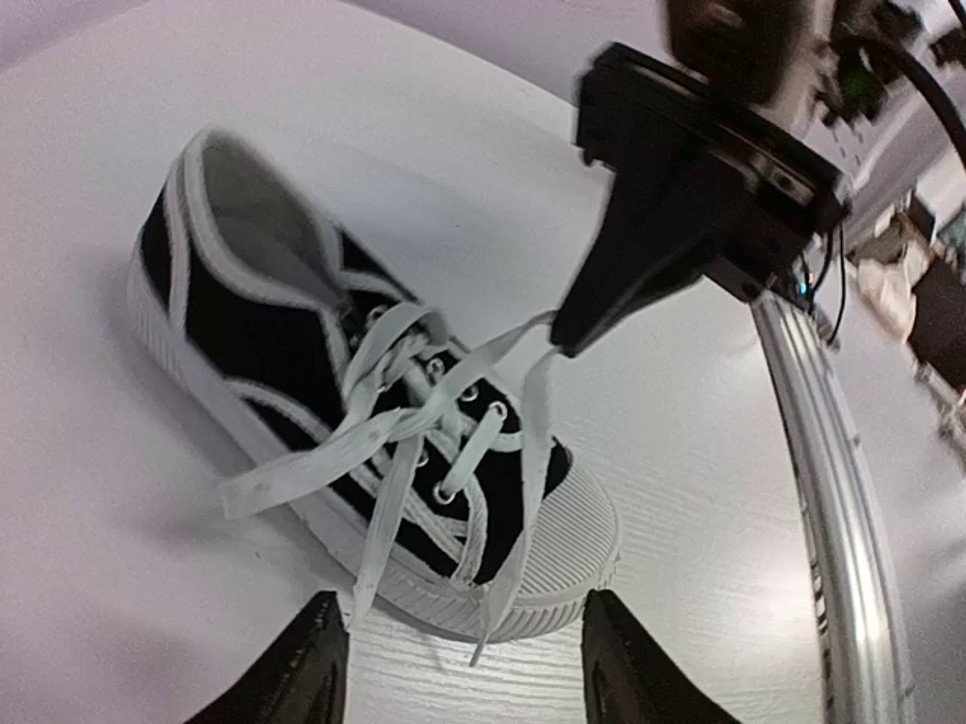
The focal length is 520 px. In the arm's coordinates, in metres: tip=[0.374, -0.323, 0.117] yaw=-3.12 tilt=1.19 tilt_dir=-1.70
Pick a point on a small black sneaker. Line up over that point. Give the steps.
Small black sneaker: pixel (227, 325)
Going straight down, the gripper lands at: (369, 669)
Gap right in the picture ~ -0.073 m
Gap up in the picture ~ 0.094 m
Picture right, in the arm's axes = (cos(yaw), sin(yaw)) = (cos(-3.12), sin(-3.12)) = (-1.000, -0.022)
Picture up, in the arm's axes = (-sin(yaw), cos(yaw)) = (0.022, -1.000)
Move = gap right * picture right + gap up * picture up = -0.073 * (-1.000, -0.022) + 0.094 * (0.022, -1.000) = (0.075, -0.092) m
New position = tip + move = (0.374, -0.323) + (0.075, -0.092) = (0.449, -0.415) m
Distance to move = sqrt(0.075**2 + (-0.092)**2) = 0.119 m
Lined up before the move (within 0.02 m)? 0.119 >= 0.02, so no
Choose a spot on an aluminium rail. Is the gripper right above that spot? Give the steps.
Aluminium rail: pixel (823, 498)
Going straight down, the gripper lands at: (369, 669)
Gap right in the picture ~ 0.329 m
Gap up in the picture ~ 0.107 m
Picture right, in the arm's axes = (cos(yaw), sin(yaw)) = (cos(-3.12), sin(-3.12)) = (-1.000, -0.022)
Picture up, in the arm's axes = (-sin(yaw), cos(yaw)) = (0.022, -1.000)
Move = gap right * picture right + gap up * picture up = 0.329 * (-1.000, -0.022) + 0.107 * (0.022, -1.000) = (-0.327, -0.114) m
New position = tip + move = (0.374, -0.323) + (-0.327, -0.114) = (0.047, -0.437) m
Distance to move = sqrt((-0.327)**2 + (-0.114)**2) = 0.346 m
Lined up (within 0.02 m)? 0.346 >= 0.02, so no
